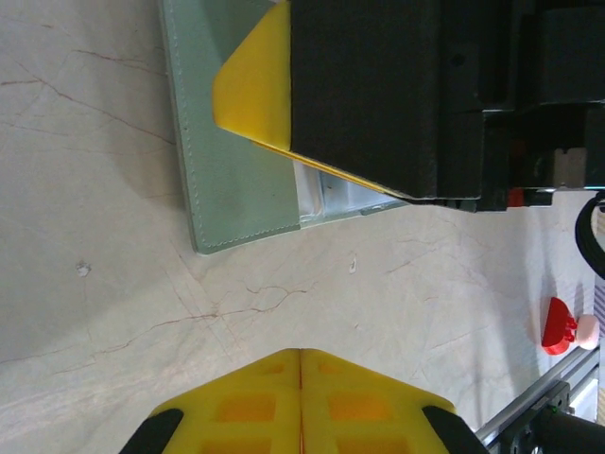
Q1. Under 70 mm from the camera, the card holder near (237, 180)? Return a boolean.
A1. False

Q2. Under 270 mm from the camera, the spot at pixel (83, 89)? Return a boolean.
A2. True

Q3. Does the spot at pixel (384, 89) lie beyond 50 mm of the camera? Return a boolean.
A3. True

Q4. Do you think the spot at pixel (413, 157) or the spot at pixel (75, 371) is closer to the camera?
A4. Comparing the spot at pixel (413, 157) with the spot at pixel (75, 371), the nearer to the camera is the spot at pixel (413, 157).

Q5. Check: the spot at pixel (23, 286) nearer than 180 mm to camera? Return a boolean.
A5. True

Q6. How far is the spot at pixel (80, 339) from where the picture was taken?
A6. Looking through the camera, the spot at pixel (80, 339) is about 124 mm away.

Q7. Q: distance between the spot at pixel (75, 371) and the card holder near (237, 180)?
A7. The distance of the spot at pixel (75, 371) from the card holder near (237, 180) is about 90 mm.

